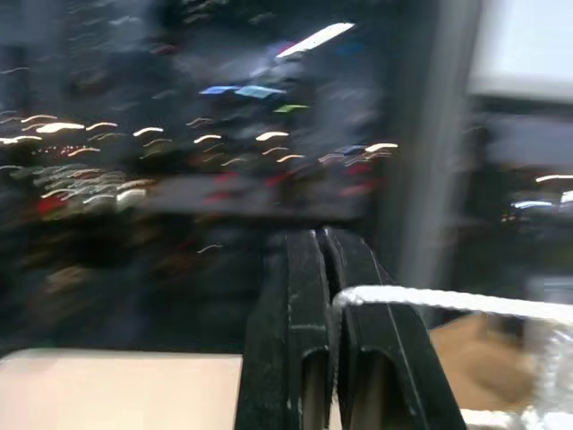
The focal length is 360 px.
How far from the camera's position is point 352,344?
6.0cm

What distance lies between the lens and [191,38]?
0.819m

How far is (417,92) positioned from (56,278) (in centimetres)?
97.8

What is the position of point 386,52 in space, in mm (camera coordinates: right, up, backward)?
(232, 384, -831)

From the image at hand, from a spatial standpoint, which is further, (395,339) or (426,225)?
(426,225)

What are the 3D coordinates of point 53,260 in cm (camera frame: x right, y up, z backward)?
(-58.1, -11.1, -87.2)

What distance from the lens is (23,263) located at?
86.9cm

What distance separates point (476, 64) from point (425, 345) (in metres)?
0.826

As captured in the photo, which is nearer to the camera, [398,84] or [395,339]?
[395,339]

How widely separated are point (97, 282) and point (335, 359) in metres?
0.974

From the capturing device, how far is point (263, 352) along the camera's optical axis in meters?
0.061

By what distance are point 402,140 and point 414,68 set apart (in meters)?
0.163

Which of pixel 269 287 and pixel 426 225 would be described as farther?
pixel 426 225

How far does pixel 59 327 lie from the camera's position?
2.957 ft

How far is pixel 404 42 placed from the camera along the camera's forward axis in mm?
820

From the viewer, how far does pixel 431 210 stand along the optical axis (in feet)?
2.669

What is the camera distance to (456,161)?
2.602 feet

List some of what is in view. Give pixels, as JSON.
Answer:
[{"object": "cord", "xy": [447, 300]}]
